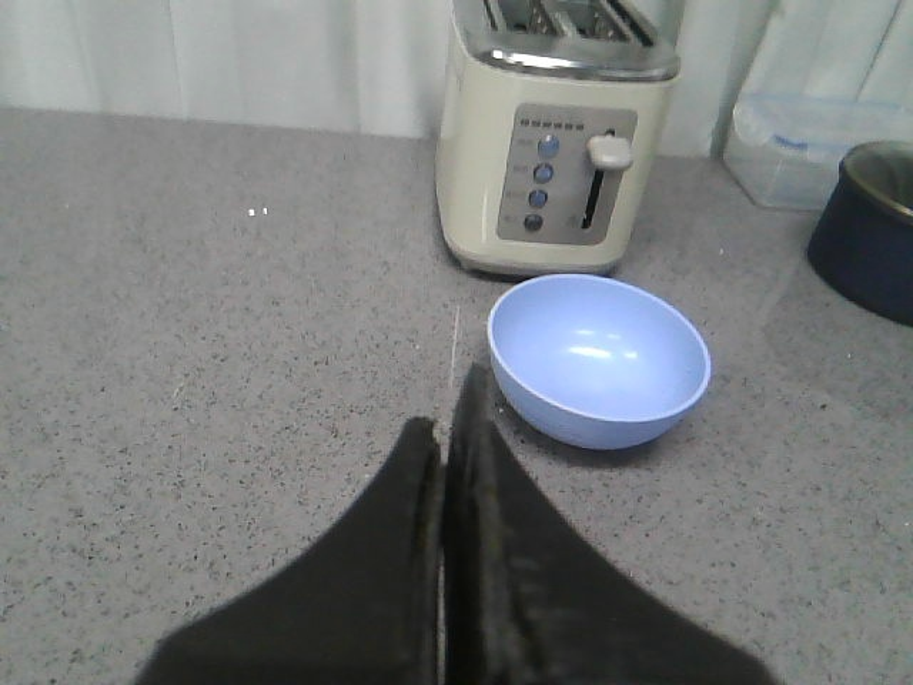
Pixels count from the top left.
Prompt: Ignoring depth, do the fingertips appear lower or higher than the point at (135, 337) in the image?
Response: Lower.

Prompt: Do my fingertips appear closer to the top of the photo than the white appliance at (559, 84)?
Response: No.

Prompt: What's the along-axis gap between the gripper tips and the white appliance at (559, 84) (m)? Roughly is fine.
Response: About 0.37 m.

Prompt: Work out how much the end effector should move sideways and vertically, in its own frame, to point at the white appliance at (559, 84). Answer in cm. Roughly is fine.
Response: Right: 7 cm, then up: 5 cm.

